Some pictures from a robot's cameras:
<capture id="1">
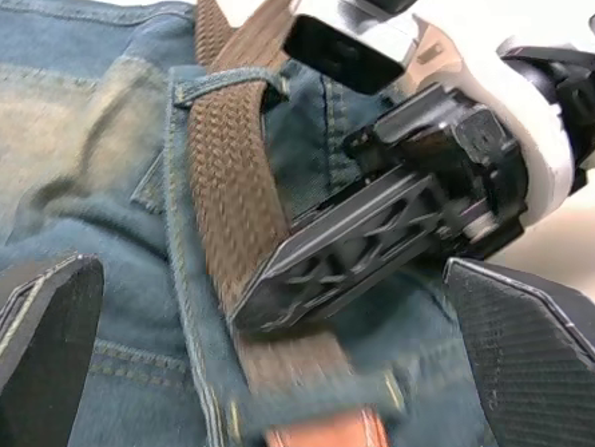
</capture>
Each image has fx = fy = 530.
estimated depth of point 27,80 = 297 mm.
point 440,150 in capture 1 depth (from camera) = 169 mm.
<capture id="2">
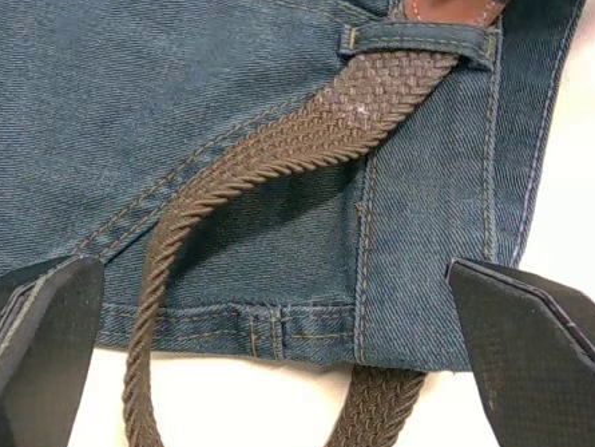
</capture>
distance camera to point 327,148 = 163 mm.
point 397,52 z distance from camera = 183 mm.
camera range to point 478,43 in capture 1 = 179 mm.
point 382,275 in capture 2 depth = 166 mm.
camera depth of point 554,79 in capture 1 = 179 mm.
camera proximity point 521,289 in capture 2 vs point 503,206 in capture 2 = Point 521,289 in capture 2.
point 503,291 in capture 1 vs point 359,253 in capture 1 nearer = Point 503,291 in capture 1.
